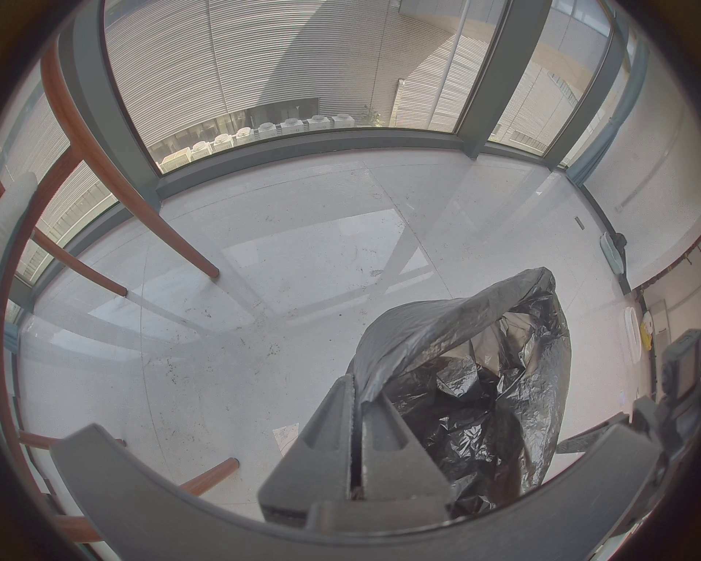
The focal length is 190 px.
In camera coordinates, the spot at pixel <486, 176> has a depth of 780mm.
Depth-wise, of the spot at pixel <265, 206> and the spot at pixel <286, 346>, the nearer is the spot at pixel <286, 346>.
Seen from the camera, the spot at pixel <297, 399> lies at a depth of 330mm.
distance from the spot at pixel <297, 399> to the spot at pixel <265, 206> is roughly 537mm
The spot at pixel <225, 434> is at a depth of 275mm.
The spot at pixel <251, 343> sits 369mm from the camera.
